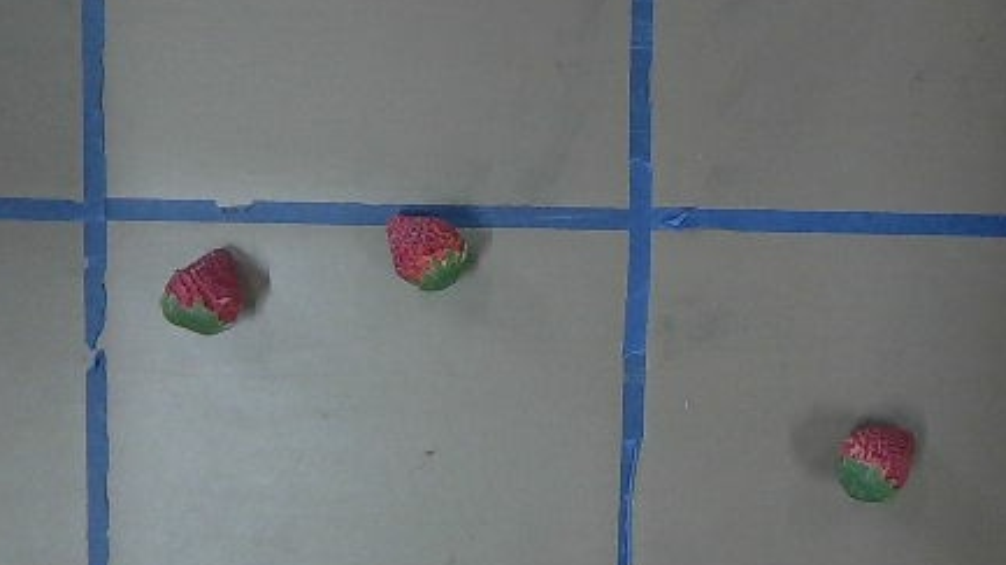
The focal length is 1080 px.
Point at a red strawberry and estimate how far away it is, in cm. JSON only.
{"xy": [203, 291], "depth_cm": 45.7}
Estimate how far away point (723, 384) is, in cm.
49.1
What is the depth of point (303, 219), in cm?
48.3
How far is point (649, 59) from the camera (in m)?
0.479
